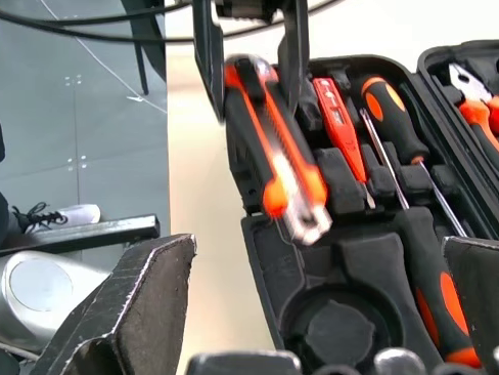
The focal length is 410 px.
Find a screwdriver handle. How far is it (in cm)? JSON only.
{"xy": [392, 119], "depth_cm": 27.8}
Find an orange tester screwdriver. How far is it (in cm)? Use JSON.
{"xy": [293, 199], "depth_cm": 21.0}
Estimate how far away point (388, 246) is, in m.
0.218
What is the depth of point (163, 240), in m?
0.087
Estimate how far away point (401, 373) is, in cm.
4.9
